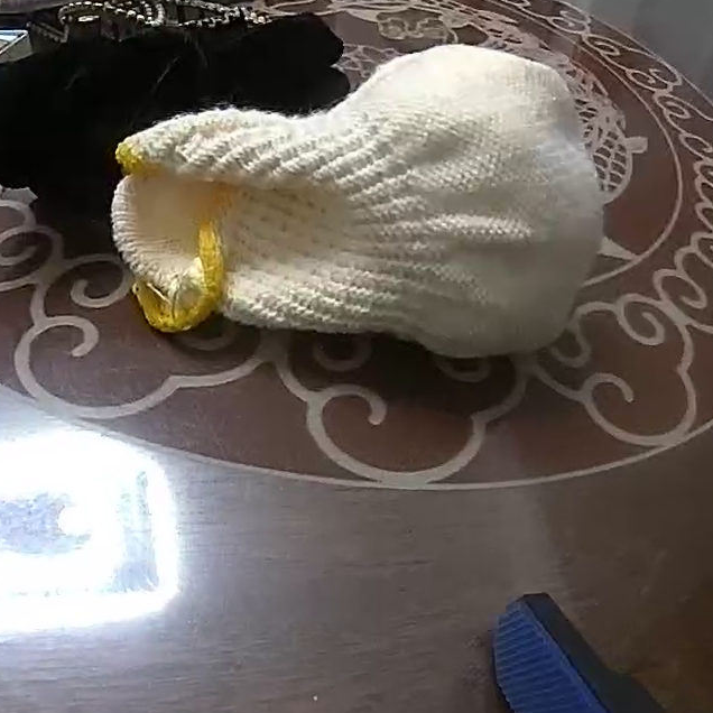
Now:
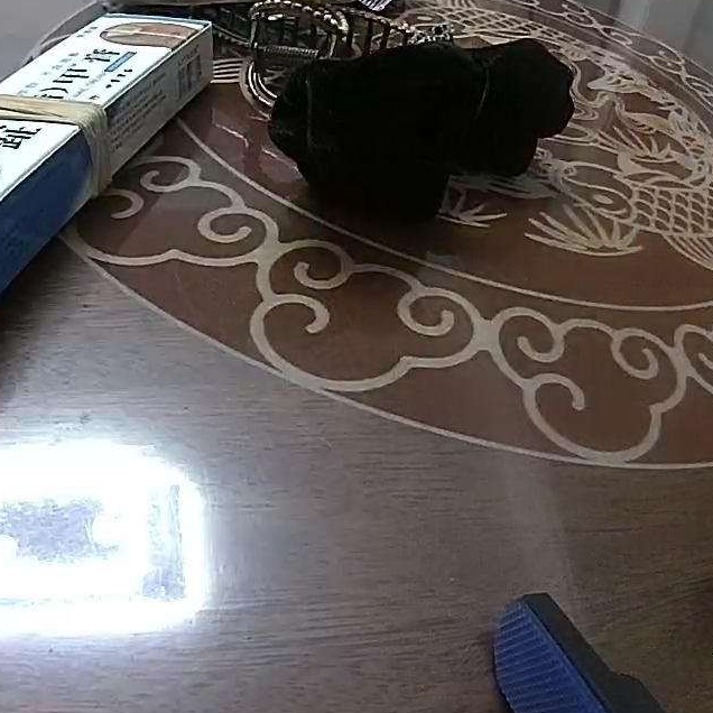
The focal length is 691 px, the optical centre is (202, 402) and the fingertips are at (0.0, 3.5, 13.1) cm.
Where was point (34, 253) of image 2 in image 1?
out of view
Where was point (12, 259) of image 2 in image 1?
out of view
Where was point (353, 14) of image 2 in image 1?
[169, 4]
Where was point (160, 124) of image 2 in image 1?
out of view
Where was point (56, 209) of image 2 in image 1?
out of view
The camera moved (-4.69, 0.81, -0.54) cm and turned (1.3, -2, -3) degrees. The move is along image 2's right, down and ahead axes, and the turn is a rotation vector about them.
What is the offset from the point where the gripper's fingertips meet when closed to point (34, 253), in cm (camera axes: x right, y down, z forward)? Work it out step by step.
In image 1: out of view, so can't triangulate
Depth: about 16.2 cm
Right of the camera: about -4.1 cm
Down from the camera: about -3.6 cm
From the fingertips = (right, down, depth) - fingertips = (-4.1, -3.6, 16.2) - (0.0, 3.5, 13.1) = (-4.1, -7.1, 3.1) cm
Would closing now pinch that exact spot? no
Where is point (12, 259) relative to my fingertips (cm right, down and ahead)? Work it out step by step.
In image 1: out of view, so can't triangulate
Depth: about 15.5 cm
Right of the camera: about -4.4 cm
Down from the camera: about -3.4 cm
From the fingertips = (right, down, depth) - fingertips = (-4.4, -3.4, 15.5) - (0.0, 3.5, 13.1) = (-4.4, -6.9, 2.4) cm
Would closing now pinch that exact spot? no
